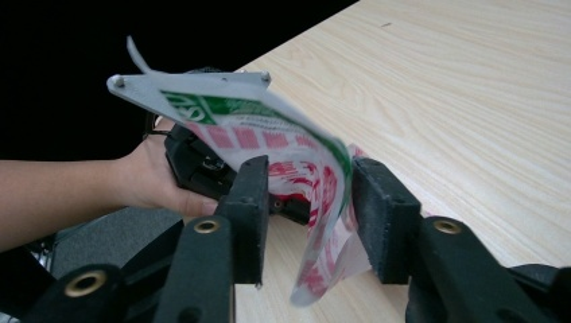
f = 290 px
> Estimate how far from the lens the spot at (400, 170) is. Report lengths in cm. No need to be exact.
Approx. 27 centimetres
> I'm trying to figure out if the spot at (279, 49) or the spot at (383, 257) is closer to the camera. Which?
The spot at (383, 257)
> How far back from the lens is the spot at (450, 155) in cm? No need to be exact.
Approx. 26 centimetres
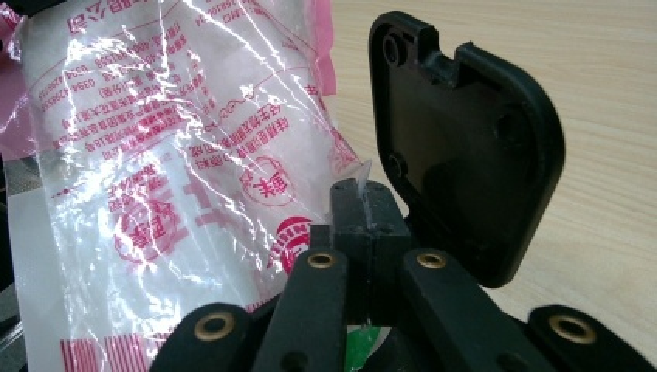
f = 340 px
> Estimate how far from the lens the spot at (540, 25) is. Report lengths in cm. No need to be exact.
Approx. 35 centimetres
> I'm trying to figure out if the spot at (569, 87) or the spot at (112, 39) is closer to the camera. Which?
The spot at (112, 39)
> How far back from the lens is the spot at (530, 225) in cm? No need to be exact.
Approx. 8 centimetres
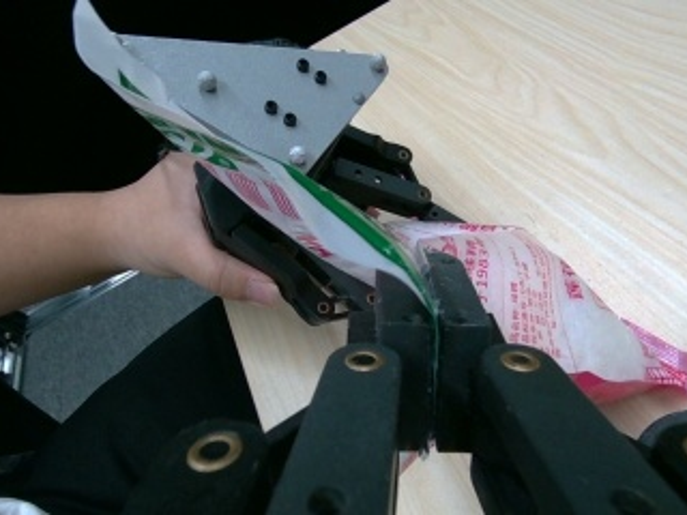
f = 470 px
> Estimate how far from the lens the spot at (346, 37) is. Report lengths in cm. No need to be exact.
Approx. 44 centimetres
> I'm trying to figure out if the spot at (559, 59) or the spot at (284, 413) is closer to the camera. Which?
The spot at (284, 413)
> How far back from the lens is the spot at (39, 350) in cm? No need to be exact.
Approx. 132 centimetres
